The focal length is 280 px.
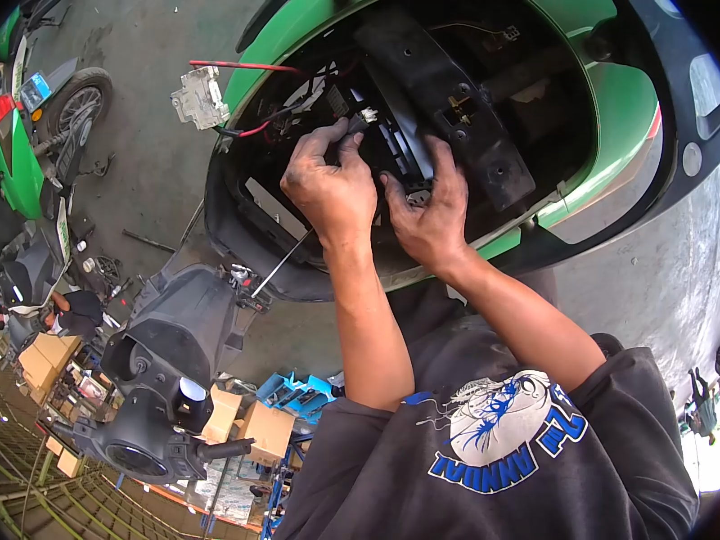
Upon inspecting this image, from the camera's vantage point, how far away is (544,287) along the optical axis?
417mm

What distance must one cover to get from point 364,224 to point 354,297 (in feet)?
0.23

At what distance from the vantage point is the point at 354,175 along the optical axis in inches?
9.73

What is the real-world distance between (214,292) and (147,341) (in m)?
0.32

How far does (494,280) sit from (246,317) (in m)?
0.97

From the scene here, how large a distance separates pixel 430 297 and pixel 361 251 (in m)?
0.33

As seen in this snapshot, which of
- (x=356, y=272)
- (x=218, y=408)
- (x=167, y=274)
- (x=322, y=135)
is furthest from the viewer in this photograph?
(x=218, y=408)

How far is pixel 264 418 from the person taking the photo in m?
2.07

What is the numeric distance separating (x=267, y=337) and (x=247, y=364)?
39.7 cm

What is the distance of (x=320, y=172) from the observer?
0.749 ft

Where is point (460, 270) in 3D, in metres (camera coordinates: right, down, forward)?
(0.103, 0.000, 0.271)

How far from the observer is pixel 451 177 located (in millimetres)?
238

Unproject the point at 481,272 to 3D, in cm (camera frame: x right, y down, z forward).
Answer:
(12.4, 0.2, 26.6)

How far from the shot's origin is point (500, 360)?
0.35 metres

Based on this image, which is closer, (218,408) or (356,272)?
(356,272)

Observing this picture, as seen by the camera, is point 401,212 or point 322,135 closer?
point 322,135

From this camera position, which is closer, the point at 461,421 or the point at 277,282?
the point at 461,421

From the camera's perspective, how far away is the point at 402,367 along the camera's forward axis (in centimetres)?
31.4

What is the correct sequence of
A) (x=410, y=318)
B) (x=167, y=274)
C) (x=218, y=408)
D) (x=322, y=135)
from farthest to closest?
(x=218, y=408) > (x=167, y=274) > (x=410, y=318) > (x=322, y=135)

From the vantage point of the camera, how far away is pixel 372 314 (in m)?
0.28

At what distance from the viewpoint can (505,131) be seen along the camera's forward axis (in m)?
0.21

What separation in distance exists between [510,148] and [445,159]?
0.224 ft

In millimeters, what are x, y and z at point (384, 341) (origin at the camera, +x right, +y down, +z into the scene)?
(27, 77, 295)
